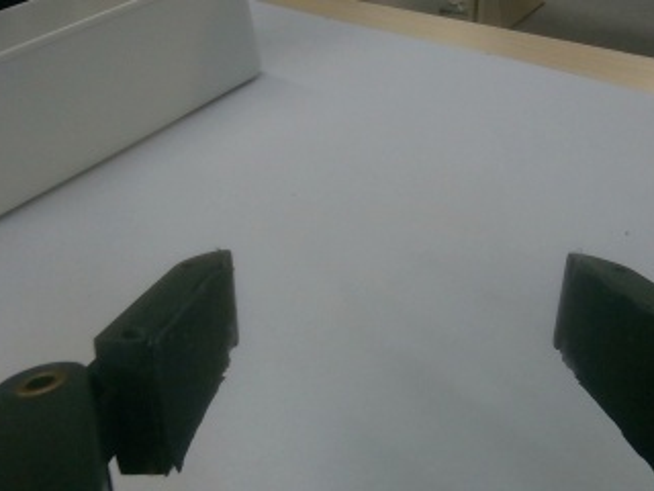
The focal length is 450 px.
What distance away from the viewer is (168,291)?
7.8 cm

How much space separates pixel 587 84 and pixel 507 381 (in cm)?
24.1

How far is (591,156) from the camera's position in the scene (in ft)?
0.847

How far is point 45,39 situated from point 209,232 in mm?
162

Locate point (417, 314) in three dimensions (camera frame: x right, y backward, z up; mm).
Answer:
(44, -212, -33)

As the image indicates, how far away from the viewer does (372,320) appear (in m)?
0.215

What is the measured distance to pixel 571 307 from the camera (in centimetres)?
8.8

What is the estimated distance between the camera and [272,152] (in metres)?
0.325

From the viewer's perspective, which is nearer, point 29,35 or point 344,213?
point 344,213

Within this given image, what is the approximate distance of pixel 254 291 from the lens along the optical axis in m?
0.242

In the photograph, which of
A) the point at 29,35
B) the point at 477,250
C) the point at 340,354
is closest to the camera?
the point at 340,354

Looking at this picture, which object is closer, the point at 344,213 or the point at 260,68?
the point at 344,213

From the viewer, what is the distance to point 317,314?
0.224 metres

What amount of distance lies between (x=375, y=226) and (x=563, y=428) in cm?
13.9

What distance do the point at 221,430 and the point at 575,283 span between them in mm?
160

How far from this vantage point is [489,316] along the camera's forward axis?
20.3cm

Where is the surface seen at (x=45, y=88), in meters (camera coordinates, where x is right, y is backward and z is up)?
(-0.185, -0.304, 0.103)
